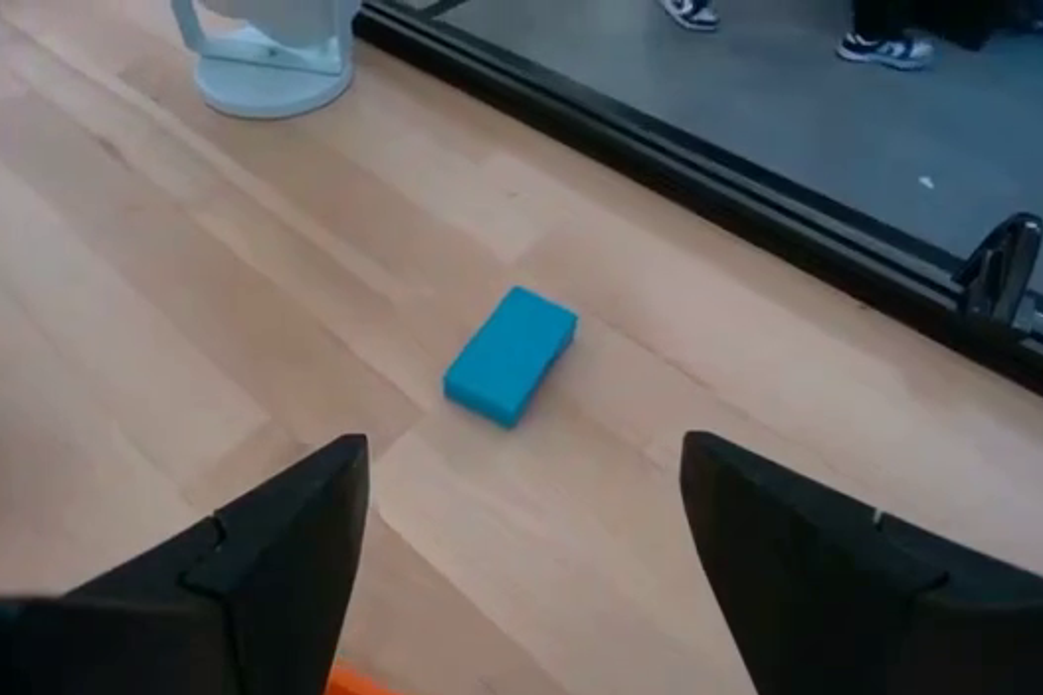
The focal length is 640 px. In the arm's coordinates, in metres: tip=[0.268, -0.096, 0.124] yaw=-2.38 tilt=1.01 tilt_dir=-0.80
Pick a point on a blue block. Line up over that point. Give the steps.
Blue block: at (521, 339)
Going straight down, the gripper lands at: (506, 656)
Offset right in the image ~ 0.009 m
Offset up in the image ~ 0.125 m
Image right, in the arm's axes = (cos(yaw), sin(yaw)) = (cos(-2.38), sin(-2.38)) = (-0.724, -0.690)
Image up, in the arm's axes = (-sin(yaw), cos(yaw)) = (0.690, -0.724)
Move = offset right * image right + offset up * image up = 0.009 * (-0.724, -0.690) + 0.125 * (0.690, -0.724) = (0.080, -0.097) m
Target = tip + move = (0.268, -0.096) + (0.080, -0.097) = (0.348, -0.193) m
Length of the move = sqrt(0.080**2 + (-0.097)**2) = 0.126 m
Lined up before moving (within 0.02 m)? 0.126 >= 0.02, so no
